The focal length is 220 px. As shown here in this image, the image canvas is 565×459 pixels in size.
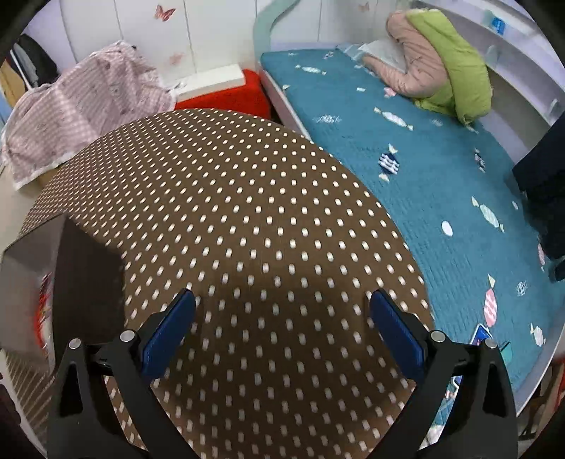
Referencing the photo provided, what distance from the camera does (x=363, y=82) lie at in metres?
0.801

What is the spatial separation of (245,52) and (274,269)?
137.2 centimetres

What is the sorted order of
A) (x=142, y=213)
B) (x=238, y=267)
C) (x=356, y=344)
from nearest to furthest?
(x=356, y=344)
(x=238, y=267)
(x=142, y=213)

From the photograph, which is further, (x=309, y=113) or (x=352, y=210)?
(x=309, y=113)

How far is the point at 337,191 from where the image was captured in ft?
0.509

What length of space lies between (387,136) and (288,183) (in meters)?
0.611

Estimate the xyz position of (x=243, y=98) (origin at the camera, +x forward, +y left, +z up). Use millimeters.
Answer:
(948, 197, 660)

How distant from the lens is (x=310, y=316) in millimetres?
115

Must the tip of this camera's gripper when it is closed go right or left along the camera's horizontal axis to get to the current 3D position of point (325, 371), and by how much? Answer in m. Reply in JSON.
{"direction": "right", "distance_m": 0.022}

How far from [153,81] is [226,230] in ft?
3.702

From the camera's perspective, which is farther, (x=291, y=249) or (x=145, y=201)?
(x=145, y=201)

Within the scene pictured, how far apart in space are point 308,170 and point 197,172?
0.092 metres

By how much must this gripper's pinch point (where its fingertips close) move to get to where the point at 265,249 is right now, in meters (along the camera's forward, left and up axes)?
(0.006, 0.012, 0.024)

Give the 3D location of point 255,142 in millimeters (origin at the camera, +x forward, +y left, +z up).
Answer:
(183, 24, 77)

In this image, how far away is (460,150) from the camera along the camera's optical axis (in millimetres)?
600

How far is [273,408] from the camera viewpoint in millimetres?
89

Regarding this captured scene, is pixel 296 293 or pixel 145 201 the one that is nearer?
pixel 296 293

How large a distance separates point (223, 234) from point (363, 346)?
4.39 inches

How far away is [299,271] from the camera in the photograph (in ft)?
0.419

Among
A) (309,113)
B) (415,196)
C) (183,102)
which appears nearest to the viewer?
(415,196)

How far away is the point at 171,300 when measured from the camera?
4.68 inches

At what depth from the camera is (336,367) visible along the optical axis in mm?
100

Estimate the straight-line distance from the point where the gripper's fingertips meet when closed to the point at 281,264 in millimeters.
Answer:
15

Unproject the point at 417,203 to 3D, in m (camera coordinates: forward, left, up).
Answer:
(0.474, -0.344, 0.066)

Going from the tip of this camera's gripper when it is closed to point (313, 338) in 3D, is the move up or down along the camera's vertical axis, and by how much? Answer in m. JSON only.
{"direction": "down", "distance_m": 0.024}

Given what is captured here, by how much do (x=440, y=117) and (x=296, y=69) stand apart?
2.377 ft

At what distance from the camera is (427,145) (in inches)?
23.41
